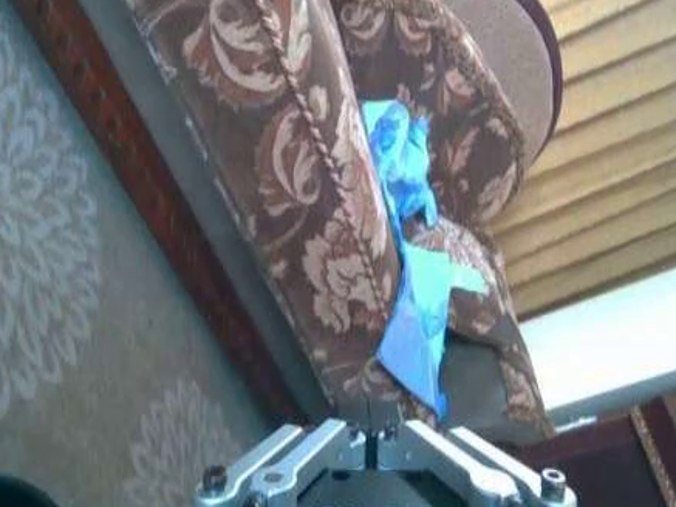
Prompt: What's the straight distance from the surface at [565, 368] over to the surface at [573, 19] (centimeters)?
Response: 141 centimetres

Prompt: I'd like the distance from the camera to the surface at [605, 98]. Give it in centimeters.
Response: 257 centimetres

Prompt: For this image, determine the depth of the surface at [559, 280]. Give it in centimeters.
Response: 327 centimetres

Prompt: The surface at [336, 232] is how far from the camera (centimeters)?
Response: 86 centimetres

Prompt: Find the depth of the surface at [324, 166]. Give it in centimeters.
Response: 80 centimetres

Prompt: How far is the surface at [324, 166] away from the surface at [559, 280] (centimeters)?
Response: 289 centimetres

